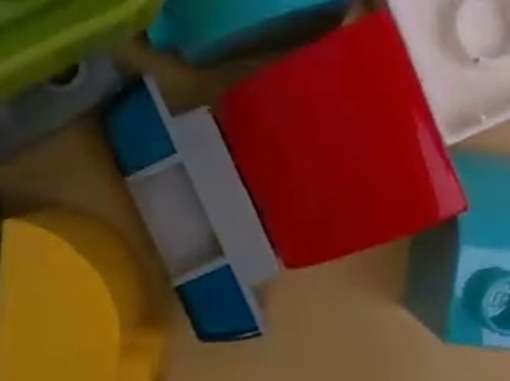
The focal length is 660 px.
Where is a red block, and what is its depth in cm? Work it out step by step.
Location: (331, 136)
Edge pixels: (297, 50), (377, 245)
Span in pixels = sqrt((377 - 297)**2 + (245 - 50)**2) = 211 px
Physical span ~ 3.2 cm
Depth = focal length * physical span / span in pixels = 660 * 3.2 / 211 = 10.0 cm
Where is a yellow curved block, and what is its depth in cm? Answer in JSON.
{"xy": [79, 356], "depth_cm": 10.0}
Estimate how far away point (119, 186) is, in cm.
12.8
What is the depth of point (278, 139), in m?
0.105
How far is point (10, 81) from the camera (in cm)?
8.4
